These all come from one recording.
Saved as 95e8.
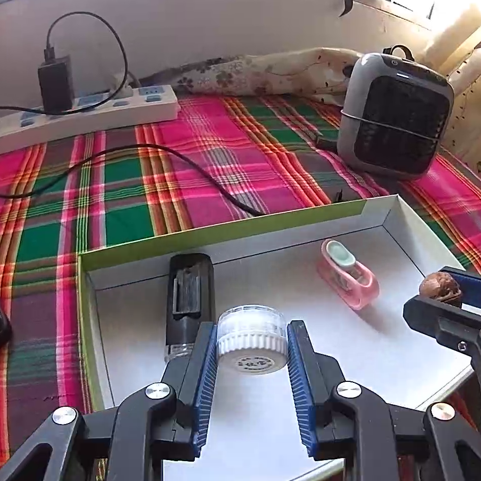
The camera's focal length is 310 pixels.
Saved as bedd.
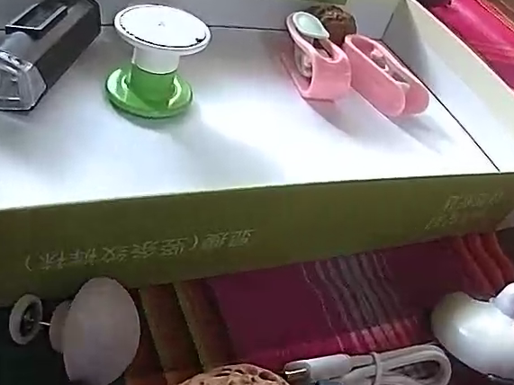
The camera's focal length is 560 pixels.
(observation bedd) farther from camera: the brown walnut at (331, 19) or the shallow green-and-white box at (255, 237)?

The brown walnut

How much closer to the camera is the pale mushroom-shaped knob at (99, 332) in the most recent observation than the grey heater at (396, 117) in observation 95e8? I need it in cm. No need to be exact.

15 cm

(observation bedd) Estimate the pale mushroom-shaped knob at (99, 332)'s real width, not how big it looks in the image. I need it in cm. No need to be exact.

Roughly 2 cm

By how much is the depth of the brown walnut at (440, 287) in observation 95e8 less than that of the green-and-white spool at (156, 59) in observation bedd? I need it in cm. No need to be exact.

5 cm

